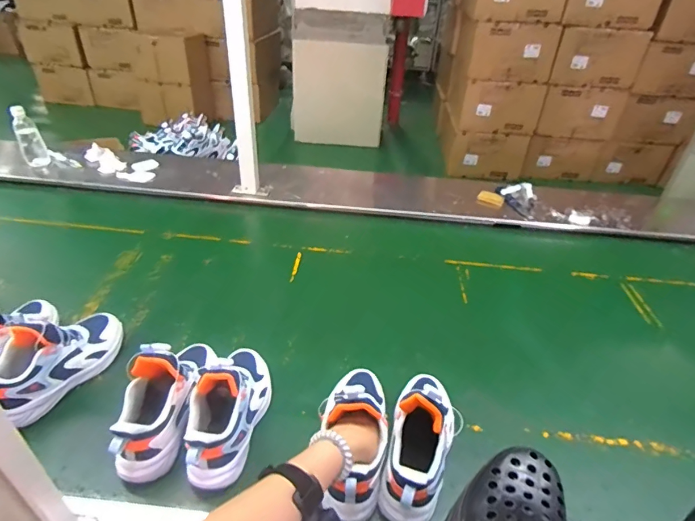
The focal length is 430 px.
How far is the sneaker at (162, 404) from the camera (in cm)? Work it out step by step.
Opposite edges: (194, 343), (138, 483)
Physical size parallel to the image plane ≈ 21.9 cm
Apparent size = √((194 - 138)² + (483 - 343)²) = 151 px
Distance from the camera = focal length × physical size / apparent size = 430 × 21.9 / 151 = 62.4 cm
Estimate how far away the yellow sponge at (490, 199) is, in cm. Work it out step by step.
Opposite edges: (477, 195), (504, 202)
Physical size parallel to the image plane ≈ 8.1 cm
Apparent size = √((504 - 477)² + (202 - 195)²) = 28 px
Distance from the camera = focal length × physical size / apparent size = 430 × 8.1 / 28 = 124.4 cm
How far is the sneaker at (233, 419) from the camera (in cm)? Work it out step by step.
Opposite edges: (252, 349), (195, 488)
Physical size parallel to the image plane ≈ 21.9 cm
Apparent size = √((252 - 195)² + (488 - 349)²) = 150 px
Distance from the camera = focal length × physical size / apparent size = 430 × 21.9 / 150 = 62.8 cm
